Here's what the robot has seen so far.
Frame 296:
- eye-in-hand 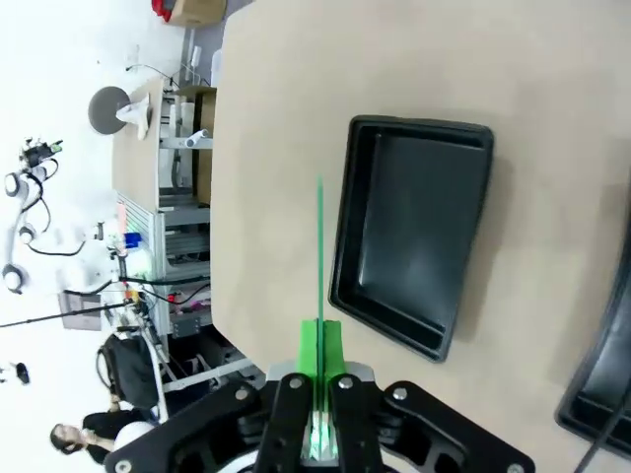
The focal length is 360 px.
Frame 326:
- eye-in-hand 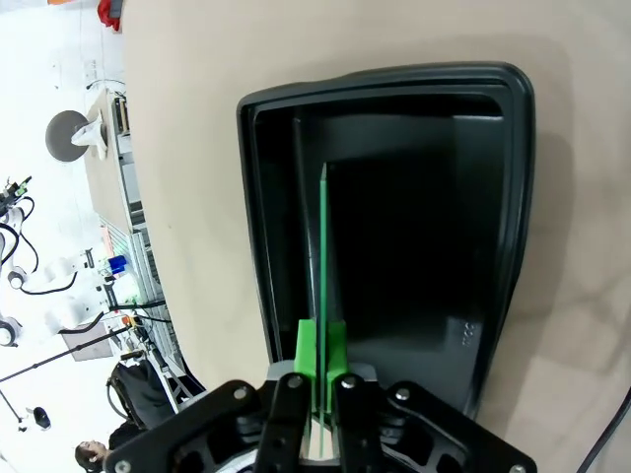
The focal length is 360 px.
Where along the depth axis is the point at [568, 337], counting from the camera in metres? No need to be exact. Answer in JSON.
{"answer_m": 0.1}

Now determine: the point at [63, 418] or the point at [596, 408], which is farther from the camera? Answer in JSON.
{"answer": "point at [63, 418]"}

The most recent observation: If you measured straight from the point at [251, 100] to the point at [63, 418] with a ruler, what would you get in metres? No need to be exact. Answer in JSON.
{"answer_m": 3.2}

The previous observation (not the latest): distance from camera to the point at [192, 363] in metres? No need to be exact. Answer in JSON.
{"answer_m": 2.5}

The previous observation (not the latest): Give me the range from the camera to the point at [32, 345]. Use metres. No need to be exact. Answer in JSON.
{"answer_m": 2.1}

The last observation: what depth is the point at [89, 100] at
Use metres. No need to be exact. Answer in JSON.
{"answer_m": 2.3}

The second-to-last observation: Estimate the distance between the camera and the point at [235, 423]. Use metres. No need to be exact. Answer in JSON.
{"answer_m": 0.1}

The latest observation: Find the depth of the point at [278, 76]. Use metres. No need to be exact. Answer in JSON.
{"answer_m": 0.2}

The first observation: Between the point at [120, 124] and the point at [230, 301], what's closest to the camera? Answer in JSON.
{"answer": "point at [230, 301]"}

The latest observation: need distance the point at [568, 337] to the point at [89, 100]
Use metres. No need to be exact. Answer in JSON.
{"answer_m": 3.2}

